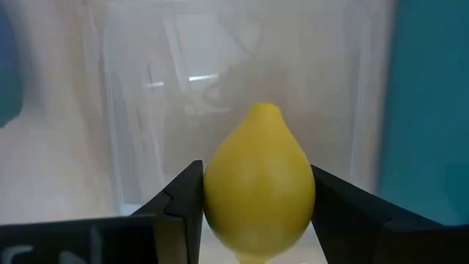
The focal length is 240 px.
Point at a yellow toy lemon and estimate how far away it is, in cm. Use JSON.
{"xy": [258, 177], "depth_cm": 8.2}
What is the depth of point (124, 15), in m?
0.111
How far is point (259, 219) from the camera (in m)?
0.081
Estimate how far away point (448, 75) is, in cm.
10.4
